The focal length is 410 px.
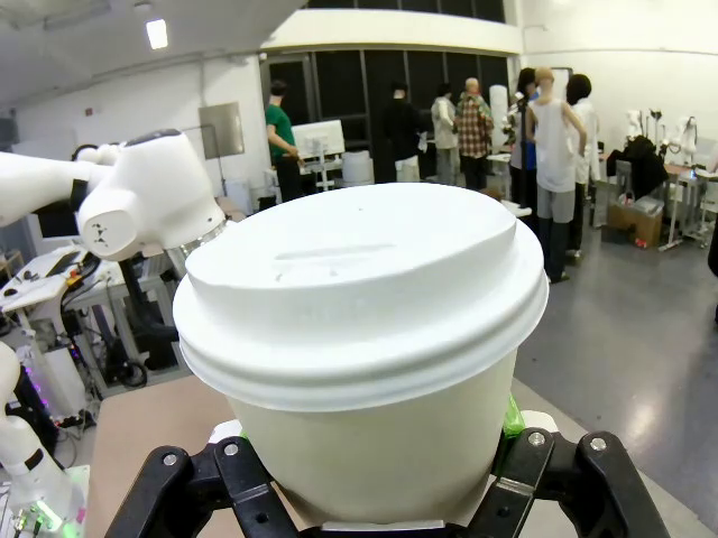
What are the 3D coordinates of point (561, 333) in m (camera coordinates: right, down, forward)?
(1.365, 0.378, 2.510)

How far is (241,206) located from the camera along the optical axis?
5881 mm

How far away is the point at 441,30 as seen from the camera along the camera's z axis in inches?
250.09

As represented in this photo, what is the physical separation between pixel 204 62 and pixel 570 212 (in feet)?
17.863

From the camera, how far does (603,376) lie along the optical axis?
2042 millimetres

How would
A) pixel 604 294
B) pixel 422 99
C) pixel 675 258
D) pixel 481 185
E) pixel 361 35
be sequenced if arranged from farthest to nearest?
pixel 422 99
pixel 361 35
pixel 481 185
pixel 675 258
pixel 604 294

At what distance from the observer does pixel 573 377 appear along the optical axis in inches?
82.28

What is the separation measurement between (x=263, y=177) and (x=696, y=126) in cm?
613.9

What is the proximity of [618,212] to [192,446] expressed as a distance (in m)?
4.752

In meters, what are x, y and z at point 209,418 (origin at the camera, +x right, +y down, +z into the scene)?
(-0.304, 0.288, 0.763)

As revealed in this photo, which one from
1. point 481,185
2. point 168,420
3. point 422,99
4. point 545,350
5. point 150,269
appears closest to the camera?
point 168,420

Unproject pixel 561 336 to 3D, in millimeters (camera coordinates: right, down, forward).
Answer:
(1348, 396, 2476)

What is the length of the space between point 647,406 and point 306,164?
461.4cm

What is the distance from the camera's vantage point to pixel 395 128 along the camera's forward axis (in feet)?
14.257

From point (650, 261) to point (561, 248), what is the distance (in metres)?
1.297

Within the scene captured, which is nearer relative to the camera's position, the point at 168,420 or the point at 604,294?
the point at 168,420

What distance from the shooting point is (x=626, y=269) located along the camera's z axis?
3270 millimetres

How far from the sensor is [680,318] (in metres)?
2.398

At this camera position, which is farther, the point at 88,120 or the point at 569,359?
the point at 88,120

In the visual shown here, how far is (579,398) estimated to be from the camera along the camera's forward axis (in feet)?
6.314

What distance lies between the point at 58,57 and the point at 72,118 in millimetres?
2067

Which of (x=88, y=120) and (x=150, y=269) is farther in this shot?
(x=88, y=120)

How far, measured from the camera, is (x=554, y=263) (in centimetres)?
308.7
